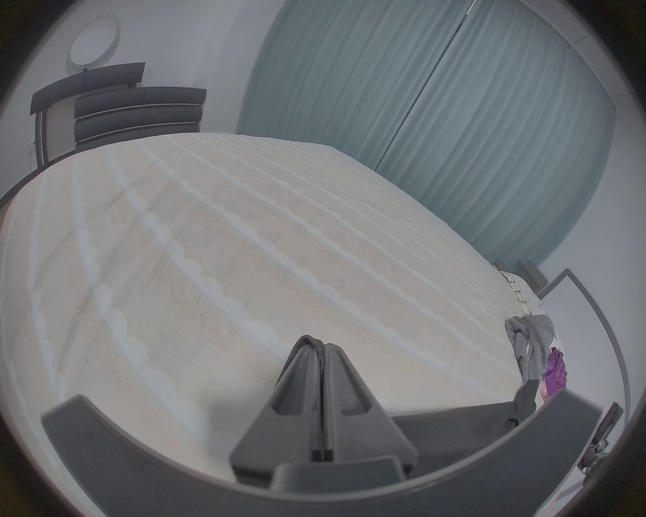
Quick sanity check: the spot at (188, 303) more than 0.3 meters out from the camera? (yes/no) No
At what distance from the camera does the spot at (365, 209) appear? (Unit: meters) 0.394 meters
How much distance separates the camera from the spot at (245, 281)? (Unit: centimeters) 14.8 centimeters
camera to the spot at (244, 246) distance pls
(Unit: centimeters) 17.5 centimeters
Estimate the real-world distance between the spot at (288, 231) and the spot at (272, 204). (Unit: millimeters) 64 millimeters
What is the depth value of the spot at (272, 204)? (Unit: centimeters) 25.3 centimeters
